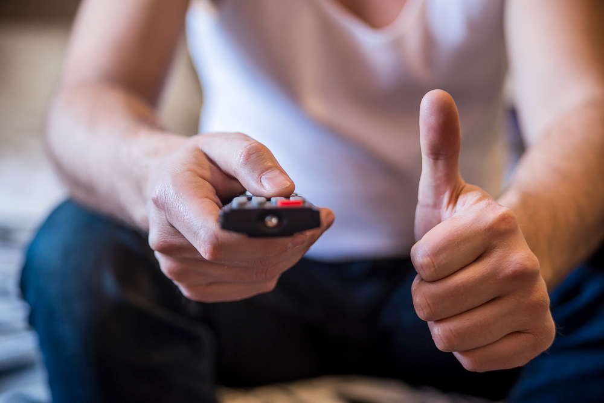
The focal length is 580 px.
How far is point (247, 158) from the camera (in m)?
0.323
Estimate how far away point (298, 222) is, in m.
0.280
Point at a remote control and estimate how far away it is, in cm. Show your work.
Position in the image: (269, 215)
Opposite edges: (220, 215), (319, 215)
Size in pixels = 319 − 220 = 99 px
Physical size ≈ 4.8 cm
Depth = focal length × physical size ÷ size in pixels = 580 × 4.8 ÷ 99 = 28.1 cm
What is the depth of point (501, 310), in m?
0.322
